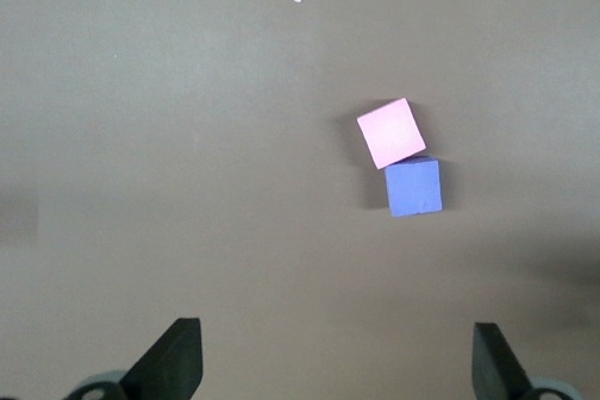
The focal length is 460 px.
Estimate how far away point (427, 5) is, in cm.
56.0
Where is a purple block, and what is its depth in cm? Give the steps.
Position in the image: (412, 177)
Endpoints: (410, 159), (417, 213)
Apparent size = √((417 − 410)² + (213 − 159)²) = 54 px
Actual size ≈ 6.3 cm
Distance from the camera = focal length × actual size / apparent size = 460 × 6.3 / 54 = 53.7 cm
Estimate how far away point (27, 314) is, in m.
0.609
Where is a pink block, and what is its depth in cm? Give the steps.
Position in the image: (391, 131)
Endpoints: (380, 107), (402, 158)
Apparent size = √((402 − 380)² + (158 − 107)²) = 56 px
Actual size ≈ 6.3 cm
Distance from the camera = focal length × actual size / apparent size = 460 × 6.3 / 56 = 51.8 cm
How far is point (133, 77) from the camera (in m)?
0.569
